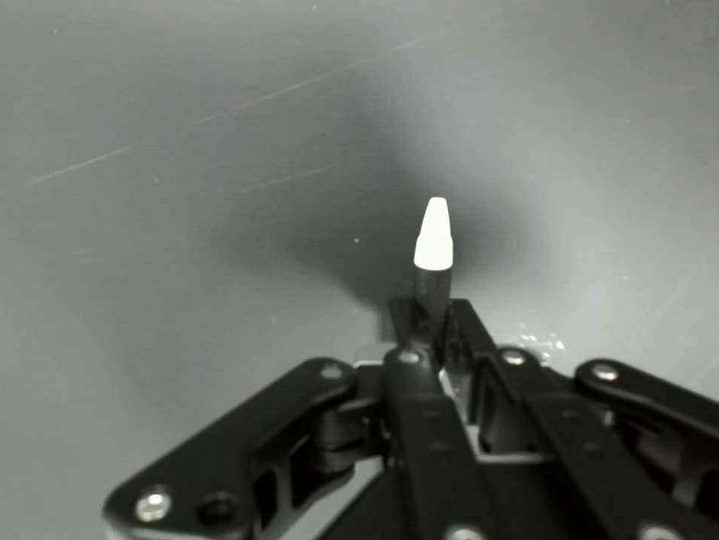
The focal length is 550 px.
distance from camera to the pen at (433,247)?
Options: 0.16 m | 0.06 m | 0.10 m
0.16 m
By what amount is the point at (90,419) deeper than the point at (288,164)?
Options: 0.03 m | 0.05 m | 0.14 m | 0.08 m
0.03 m
Where along the depth axis is the point at (434,49), counting from the camera?
Options: 0.62 m | 1.19 m | 0.17 m | 0.32 m
0.17 m
